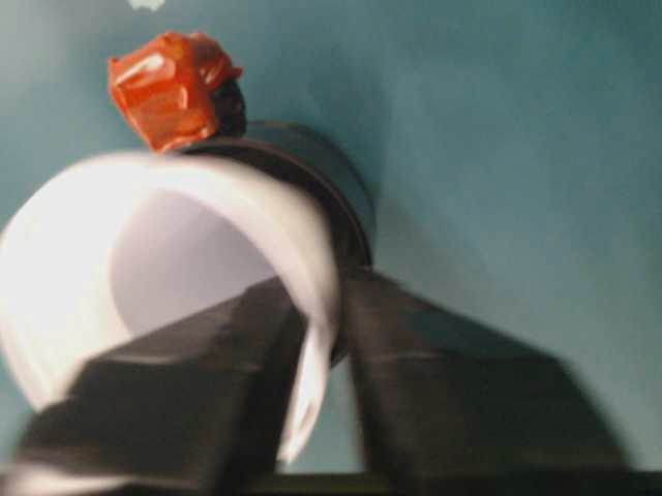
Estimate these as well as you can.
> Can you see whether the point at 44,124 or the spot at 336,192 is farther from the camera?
the point at 44,124
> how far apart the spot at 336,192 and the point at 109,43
approximately 4.3 inches
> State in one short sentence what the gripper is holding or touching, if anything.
The gripper is holding a white cup.
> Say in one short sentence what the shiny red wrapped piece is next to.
The shiny red wrapped piece is next to the dark round container.
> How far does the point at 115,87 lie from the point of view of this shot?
approximately 6.1 inches
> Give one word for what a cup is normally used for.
Drinking
